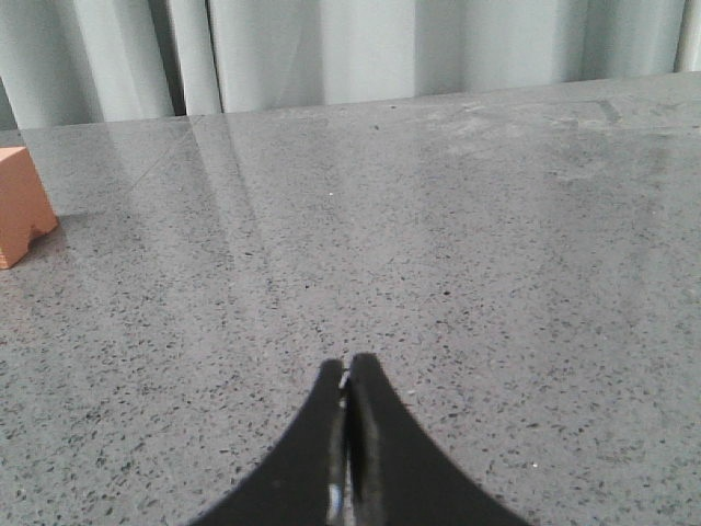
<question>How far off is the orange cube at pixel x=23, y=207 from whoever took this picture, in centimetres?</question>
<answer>About 35.9 centimetres</answer>
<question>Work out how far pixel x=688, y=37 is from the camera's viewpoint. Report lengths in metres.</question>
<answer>About 0.607 metres</answer>
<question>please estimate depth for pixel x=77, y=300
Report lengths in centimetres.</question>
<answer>About 30.2 centimetres</answer>
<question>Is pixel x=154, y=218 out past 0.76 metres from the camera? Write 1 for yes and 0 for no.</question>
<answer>0</answer>
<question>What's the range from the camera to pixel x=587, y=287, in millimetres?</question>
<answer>About 268 millimetres</answer>
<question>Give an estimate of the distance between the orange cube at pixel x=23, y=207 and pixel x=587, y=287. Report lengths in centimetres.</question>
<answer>About 34.7 centimetres</answer>
